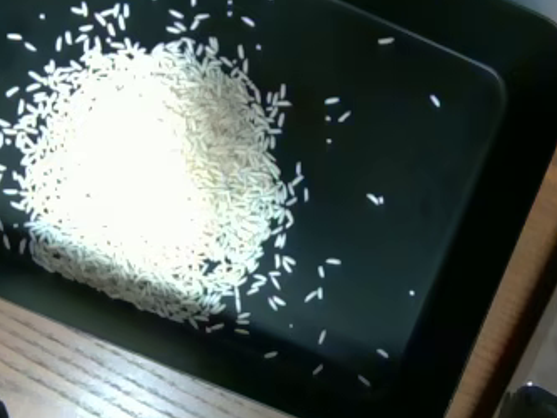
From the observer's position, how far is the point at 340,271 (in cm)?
25.5

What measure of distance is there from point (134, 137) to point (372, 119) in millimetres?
111

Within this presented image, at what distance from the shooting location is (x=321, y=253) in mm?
254

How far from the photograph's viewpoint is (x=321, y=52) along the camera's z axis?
0.257 metres

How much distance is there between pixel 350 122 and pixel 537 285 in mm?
119

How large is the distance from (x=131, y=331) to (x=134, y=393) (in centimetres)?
4.1

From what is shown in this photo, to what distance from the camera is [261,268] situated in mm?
252

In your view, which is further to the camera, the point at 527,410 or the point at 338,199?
the point at 338,199

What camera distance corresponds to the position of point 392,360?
256 mm

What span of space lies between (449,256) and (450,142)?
5.4 centimetres

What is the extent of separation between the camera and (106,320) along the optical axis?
0.230 meters

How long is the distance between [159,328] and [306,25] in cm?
15.5

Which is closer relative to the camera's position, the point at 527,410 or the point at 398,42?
the point at 527,410

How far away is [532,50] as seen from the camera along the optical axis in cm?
23.8

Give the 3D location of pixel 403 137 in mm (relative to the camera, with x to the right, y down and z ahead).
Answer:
(58, -33, 259)

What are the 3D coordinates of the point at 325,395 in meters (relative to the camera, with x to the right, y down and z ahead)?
(0.021, 0.085, 0.247)

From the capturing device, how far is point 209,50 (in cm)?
25.2

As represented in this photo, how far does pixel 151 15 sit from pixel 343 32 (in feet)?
0.294

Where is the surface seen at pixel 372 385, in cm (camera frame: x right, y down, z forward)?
(4.4, 8.3, 25.5)

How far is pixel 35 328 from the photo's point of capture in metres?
0.247
